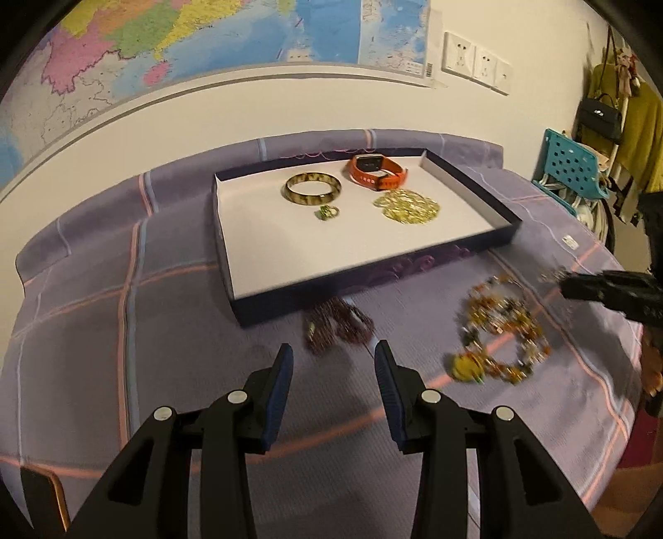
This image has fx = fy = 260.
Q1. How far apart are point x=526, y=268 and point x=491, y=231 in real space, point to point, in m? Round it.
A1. about 0.07 m

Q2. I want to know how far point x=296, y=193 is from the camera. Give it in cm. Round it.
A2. about 24 cm

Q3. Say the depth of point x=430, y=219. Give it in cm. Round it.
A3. about 25 cm

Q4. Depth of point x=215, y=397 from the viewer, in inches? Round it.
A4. about 5 in

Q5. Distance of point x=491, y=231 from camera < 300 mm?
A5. yes

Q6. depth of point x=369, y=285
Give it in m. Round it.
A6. about 0.18 m

